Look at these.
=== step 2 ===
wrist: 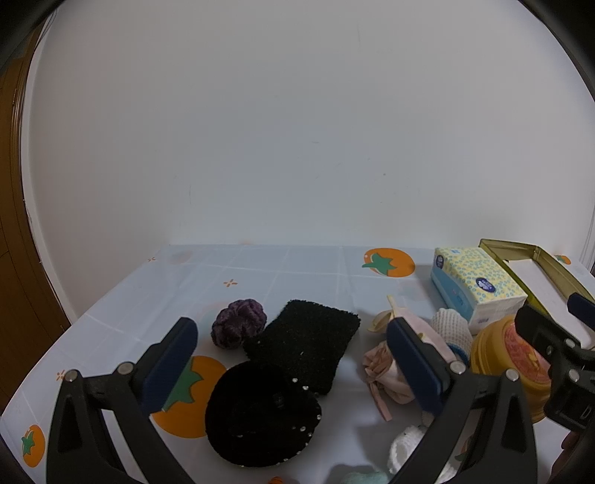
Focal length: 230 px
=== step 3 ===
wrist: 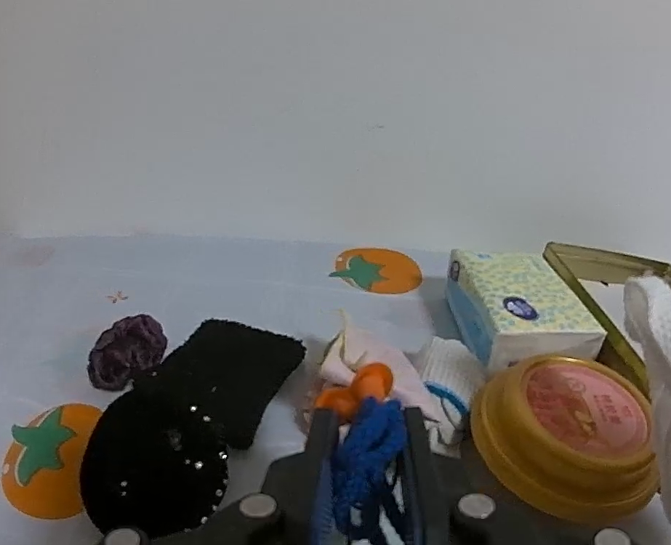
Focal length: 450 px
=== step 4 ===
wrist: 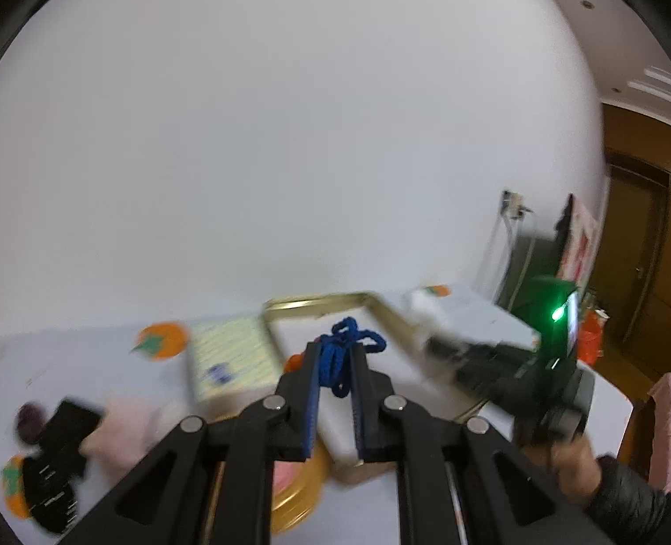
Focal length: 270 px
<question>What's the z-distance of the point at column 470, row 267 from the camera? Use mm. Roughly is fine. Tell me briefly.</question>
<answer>Approximately 754 mm.</answer>
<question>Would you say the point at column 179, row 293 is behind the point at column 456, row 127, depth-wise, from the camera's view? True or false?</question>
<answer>false</answer>
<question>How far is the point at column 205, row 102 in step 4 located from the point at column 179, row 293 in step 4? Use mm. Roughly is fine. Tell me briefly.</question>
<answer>Straight line: 292 mm.</answer>
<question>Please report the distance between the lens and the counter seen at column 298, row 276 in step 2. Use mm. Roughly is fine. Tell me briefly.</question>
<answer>About 313 mm from the camera.</answer>
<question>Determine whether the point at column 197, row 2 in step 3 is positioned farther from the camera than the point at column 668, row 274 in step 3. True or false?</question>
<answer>false</answer>
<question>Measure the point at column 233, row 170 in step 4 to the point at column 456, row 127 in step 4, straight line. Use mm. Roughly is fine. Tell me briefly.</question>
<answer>Somewhere around 477 mm.</answer>
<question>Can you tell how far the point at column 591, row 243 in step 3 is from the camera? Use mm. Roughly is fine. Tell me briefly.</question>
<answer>Maybe 478 mm.</answer>
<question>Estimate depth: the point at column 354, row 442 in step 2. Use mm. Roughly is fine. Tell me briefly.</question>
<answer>Estimated at 113 mm.</answer>
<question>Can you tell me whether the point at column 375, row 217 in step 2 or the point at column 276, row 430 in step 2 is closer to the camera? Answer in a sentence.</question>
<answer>The point at column 276, row 430 in step 2 is closer to the camera.</answer>
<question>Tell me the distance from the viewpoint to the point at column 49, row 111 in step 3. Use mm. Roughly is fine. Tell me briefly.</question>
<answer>Around 385 mm.</answer>
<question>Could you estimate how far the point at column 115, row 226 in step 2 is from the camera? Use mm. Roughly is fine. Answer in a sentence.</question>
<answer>I'd estimate 434 mm.</answer>
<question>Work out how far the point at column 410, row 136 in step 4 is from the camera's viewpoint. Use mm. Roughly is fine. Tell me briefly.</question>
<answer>458 mm from the camera.</answer>
